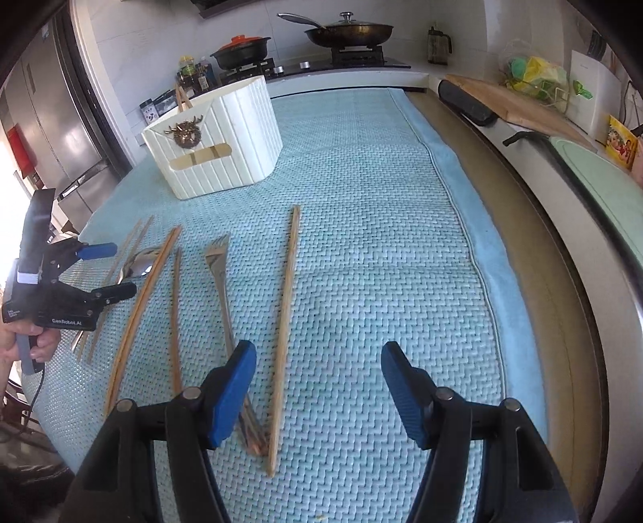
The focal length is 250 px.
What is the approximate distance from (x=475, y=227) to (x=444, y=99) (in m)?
0.41

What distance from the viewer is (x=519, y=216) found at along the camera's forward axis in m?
0.20

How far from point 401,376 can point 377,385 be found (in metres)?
0.06

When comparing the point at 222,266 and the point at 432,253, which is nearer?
the point at 432,253

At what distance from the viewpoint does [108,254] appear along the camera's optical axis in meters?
0.24

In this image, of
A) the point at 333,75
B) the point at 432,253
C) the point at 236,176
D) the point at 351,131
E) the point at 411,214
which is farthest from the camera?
the point at 333,75

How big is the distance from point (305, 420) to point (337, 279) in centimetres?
10.4

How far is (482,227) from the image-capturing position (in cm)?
19.4

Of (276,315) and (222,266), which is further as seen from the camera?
(222,266)

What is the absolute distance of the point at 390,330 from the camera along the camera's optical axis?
0.16m

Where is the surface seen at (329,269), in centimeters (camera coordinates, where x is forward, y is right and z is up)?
(19.8, 1.0, 0.7)

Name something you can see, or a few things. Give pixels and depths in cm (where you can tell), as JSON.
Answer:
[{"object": "single chopstick", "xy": [285, 322], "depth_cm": 17.3}, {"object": "fork", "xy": [221, 277], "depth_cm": 21.1}, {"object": "cream utensil holder", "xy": [217, 136], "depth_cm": 23.2}, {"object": "cutting board", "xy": [522, 100]}, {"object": "bare counter strip", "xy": [534, 257]}, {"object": "fridge", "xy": [52, 120]}]

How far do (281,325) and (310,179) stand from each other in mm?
185

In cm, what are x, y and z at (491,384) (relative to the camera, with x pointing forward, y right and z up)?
(12.1, 11.3, -6.9)

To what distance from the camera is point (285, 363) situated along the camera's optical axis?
15.7 cm

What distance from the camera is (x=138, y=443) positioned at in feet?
0.16

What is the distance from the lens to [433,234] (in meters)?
0.20

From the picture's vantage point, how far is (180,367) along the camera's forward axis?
164 millimetres
